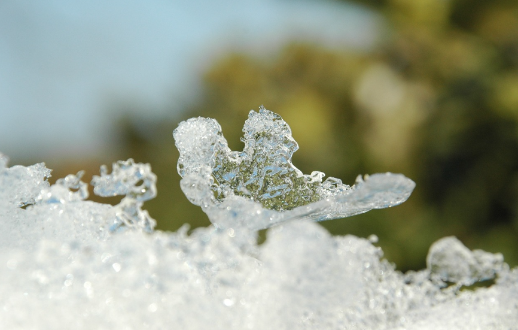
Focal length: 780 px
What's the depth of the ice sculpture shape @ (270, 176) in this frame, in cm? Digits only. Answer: 16.1
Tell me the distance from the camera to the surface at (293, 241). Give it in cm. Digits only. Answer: 13.0
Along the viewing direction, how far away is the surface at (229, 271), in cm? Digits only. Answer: 12.1
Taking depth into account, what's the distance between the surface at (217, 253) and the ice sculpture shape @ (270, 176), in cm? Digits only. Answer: 4.2
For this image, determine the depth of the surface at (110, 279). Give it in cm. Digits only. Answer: 11.4
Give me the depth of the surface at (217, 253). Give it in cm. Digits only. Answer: 12.1
